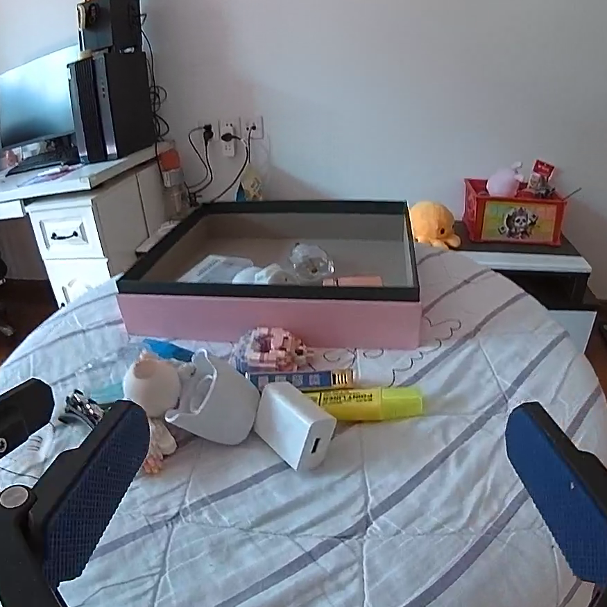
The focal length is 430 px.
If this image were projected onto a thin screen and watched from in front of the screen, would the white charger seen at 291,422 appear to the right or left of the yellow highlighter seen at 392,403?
left
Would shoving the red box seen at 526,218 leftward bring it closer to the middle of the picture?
yes
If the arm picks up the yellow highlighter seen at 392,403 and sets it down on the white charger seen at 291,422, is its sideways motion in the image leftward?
yes
